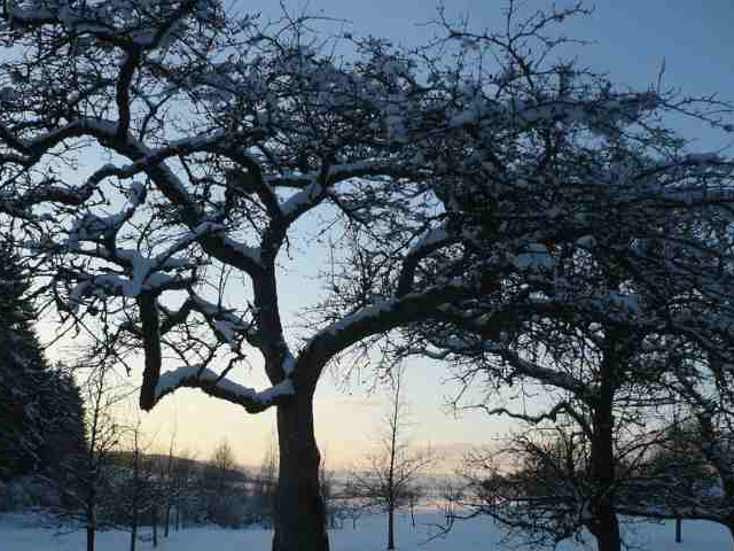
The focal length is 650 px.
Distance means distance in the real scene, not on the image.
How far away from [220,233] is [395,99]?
3131 millimetres

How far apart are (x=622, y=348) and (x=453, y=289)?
292 centimetres

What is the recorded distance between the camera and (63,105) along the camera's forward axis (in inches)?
266

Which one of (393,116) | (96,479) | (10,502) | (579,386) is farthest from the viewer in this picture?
(10,502)

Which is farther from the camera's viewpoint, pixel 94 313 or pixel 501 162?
pixel 501 162

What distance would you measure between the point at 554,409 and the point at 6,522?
106ft

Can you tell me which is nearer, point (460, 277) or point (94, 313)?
point (94, 313)

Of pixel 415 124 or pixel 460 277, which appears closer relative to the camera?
pixel 415 124

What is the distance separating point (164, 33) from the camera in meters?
5.46

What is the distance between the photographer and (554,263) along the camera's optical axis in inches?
207

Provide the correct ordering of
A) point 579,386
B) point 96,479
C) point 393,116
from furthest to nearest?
point 96,479, point 579,386, point 393,116

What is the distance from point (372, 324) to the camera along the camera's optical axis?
7.43 metres

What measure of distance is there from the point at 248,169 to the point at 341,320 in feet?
6.76

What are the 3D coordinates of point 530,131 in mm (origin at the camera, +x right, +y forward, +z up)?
(1396, 5557, 1230)

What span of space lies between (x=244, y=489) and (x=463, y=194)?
79582 millimetres

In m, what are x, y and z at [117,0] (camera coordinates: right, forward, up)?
(-2.14, 5.51, 2.35)

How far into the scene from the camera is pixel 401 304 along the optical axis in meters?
7.22

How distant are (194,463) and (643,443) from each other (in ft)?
215

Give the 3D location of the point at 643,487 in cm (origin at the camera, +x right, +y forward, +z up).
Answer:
(477, 1124, -364)

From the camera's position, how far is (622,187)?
197 inches

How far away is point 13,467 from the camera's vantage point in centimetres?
3457

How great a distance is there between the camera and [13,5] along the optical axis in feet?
17.6

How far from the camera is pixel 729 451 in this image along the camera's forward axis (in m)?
11.8
